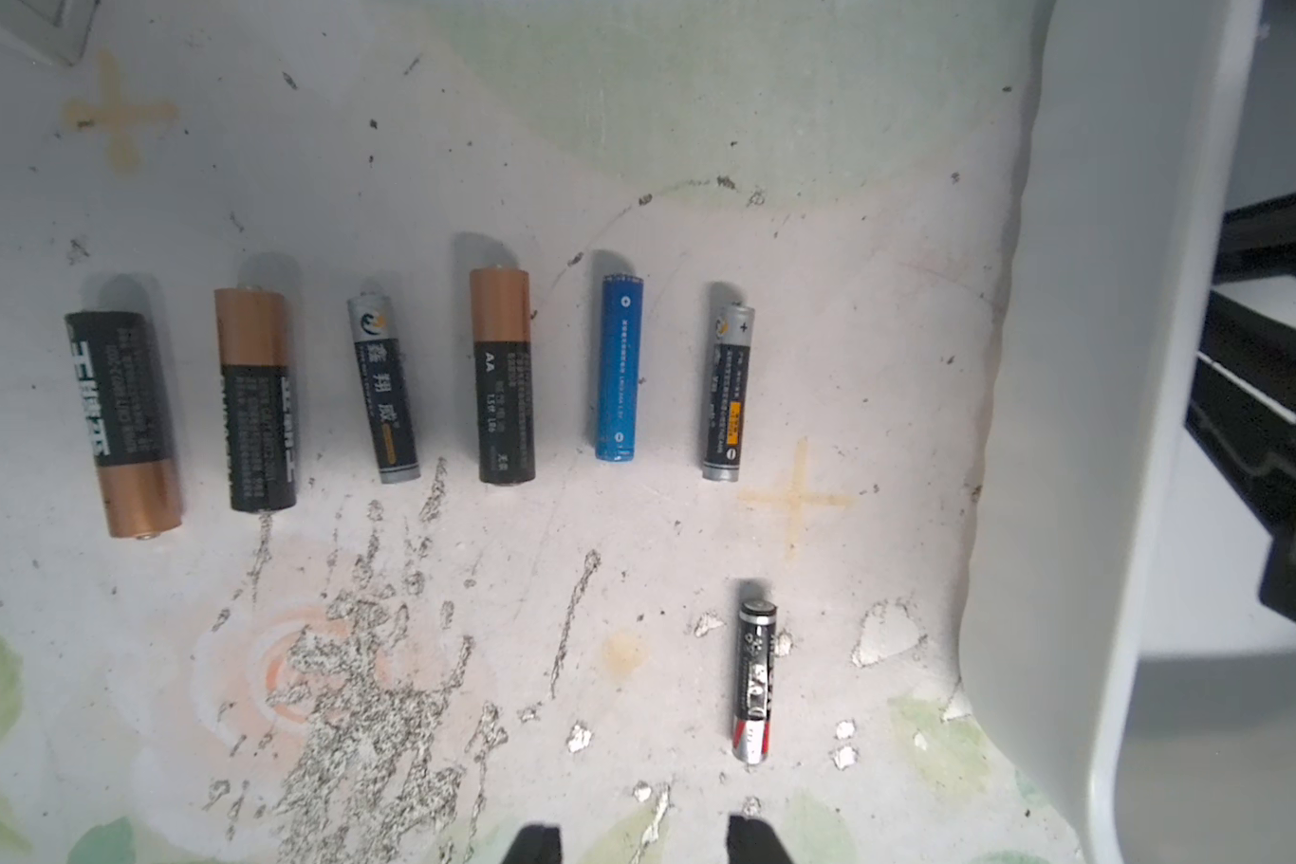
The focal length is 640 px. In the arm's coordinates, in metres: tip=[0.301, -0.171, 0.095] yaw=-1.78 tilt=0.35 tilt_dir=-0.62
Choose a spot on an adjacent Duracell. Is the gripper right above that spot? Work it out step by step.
Adjacent Duracell: pixel (249, 313)
Where the gripper would land: (604, 601)
Gap right in the picture ≈ -0.081 m
Gap up in the picture ≈ 0.072 m
Picture right, in the arm's axes = (cos(yaw), sin(yaw)) = (cos(-1.78), sin(-1.78)) = (-0.208, -0.978)
Picture up, in the arm's axes = (-sin(yaw), cos(yaw)) = (0.978, -0.208)
Move = gap right * picture right + gap up * picture up = -0.081 * (-0.208, -0.978) + 0.072 * (0.978, -0.208) = (0.087, 0.064) m
New position = tip + move = (0.301, -0.171) + (0.087, 0.064) = (0.388, -0.107) m
Distance to move = sqrt(0.087^2 + 0.064^2) = 0.108 m
Lined up (within 0.02 m)? 0.108 >= 0.02, so no
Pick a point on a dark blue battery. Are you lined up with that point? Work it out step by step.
Dark blue battery: pixel (621, 293)
Where the gripper would land: (604, 601)
Gap right in the picture ≈ 0.004 m
Gap up in the picture ≈ 0.077 m
Picture right, in the arm's axes = (cos(yaw), sin(yaw)) = (cos(-1.78), sin(-1.78)) = (-0.208, -0.978)
Picture up, in the arm's axes = (-sin(yaw), cos(yaw)) = (0.978, -0.208)
Move = gap right * picture right + gap up * picture up = 0.004 * (-0.208, -0.978) + 0.077 * (0.978, -0.208) = (0.074, -0.020) m
New position = tip + move = (0.301, -0.171) + (0.074, -0.020) = (0.375, -0.191) m
Distance to move = sqrt(0.074^2 + (-0.020)^2) = 0.077 m
Lined up (within 0.02 m)? 0.077 >= 0.02, so no
